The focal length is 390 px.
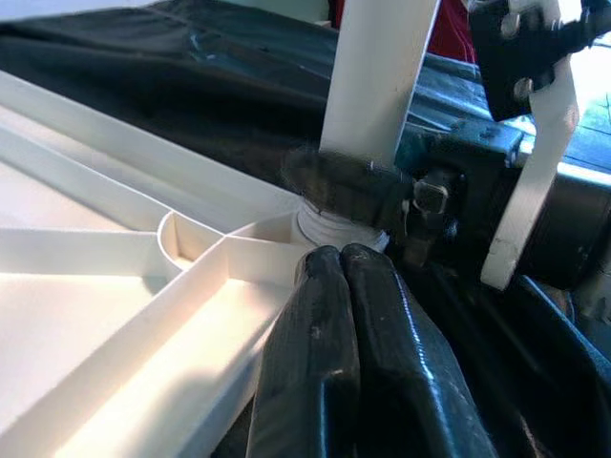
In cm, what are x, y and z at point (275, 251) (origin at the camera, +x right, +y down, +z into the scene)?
(-1.7, 1.1, 17.8)

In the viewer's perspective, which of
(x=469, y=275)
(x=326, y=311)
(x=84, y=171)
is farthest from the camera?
(x=84, y=171)

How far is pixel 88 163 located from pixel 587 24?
270mm

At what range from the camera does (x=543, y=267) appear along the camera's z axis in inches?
5.56

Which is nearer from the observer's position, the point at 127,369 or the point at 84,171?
the point at 127,369

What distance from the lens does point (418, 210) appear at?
141mm

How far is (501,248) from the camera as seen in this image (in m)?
0.136

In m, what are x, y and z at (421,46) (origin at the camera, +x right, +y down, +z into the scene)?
(0.041, -0.068, 0.148)

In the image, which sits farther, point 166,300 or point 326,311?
point 166,300

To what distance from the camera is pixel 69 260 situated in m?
0.175

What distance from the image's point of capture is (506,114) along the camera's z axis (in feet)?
0.434

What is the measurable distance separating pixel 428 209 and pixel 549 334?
0.107 meters

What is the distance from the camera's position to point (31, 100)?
277 mm

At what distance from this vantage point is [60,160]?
8.89 inches

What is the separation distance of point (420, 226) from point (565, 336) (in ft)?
0.343

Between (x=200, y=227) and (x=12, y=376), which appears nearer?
(x=12, y=376)

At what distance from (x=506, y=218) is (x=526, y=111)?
0.036 meters

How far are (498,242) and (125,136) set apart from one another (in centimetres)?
23.1

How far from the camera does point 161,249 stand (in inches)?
6.96

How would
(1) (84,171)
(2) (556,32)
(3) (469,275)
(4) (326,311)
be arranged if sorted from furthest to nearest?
(1) (84,171)
(3) (469,275)
(2) (556,32)
(4) (326,311)

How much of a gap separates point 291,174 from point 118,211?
0.360 feet

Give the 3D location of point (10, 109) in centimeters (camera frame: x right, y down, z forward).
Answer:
(-22.5, -8.7, 28.7)

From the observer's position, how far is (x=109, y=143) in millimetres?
262
